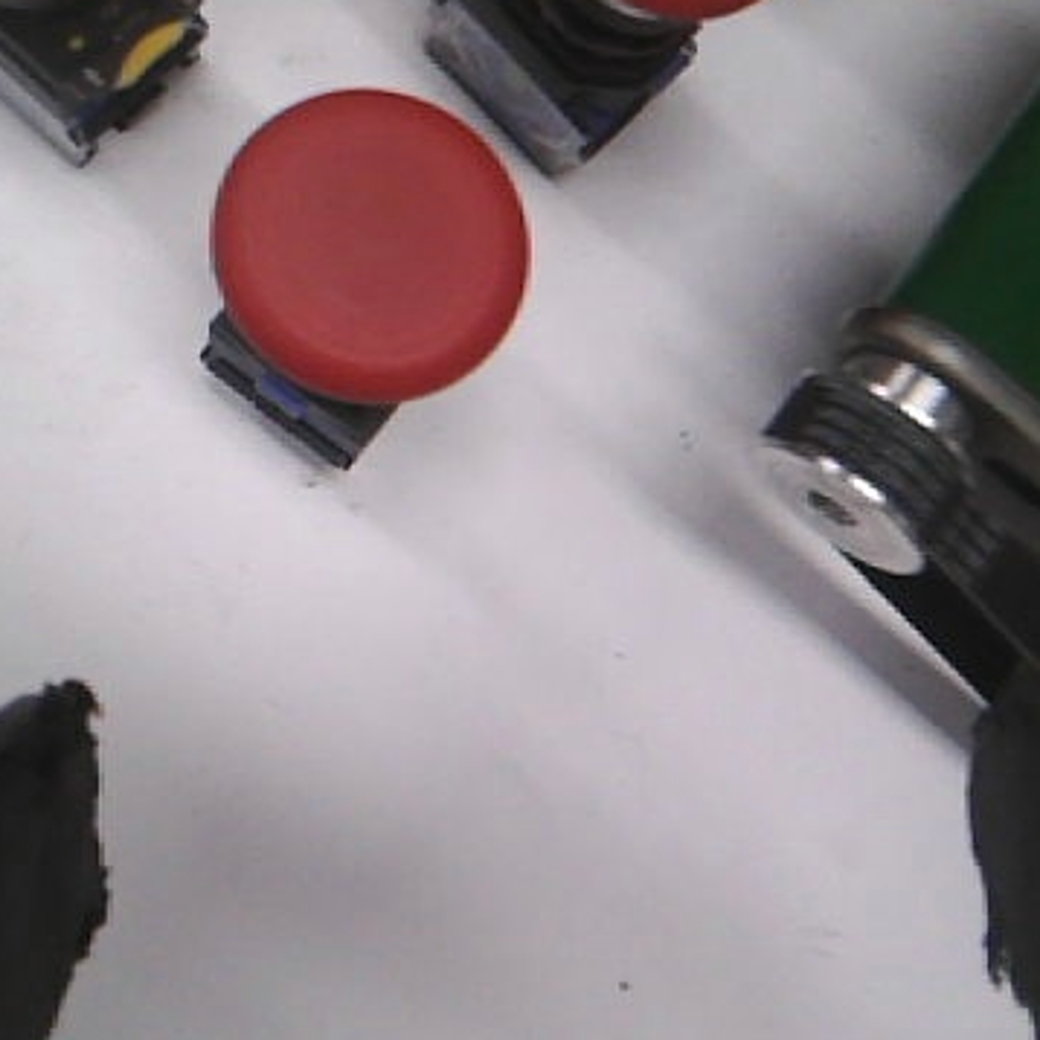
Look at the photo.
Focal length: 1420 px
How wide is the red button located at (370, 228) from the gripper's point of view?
About 4cm

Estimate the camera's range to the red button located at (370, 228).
About 17cm

